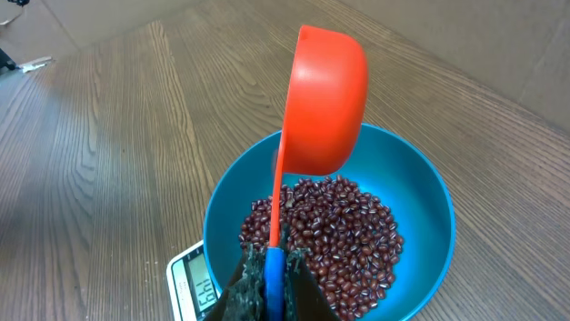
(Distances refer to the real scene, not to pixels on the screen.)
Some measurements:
### How far from the spot at (54, 105) is the spot at (62, 290)? No need to be exact.
About 45 cm.

### Distance of the spot at (62, 290) from the lens? No need to be exact.
About 32 cm.

### Of the spot at (388, 114) and the spot at (285, 76), which sits deeper in the scene?
The spot at (285, 76).

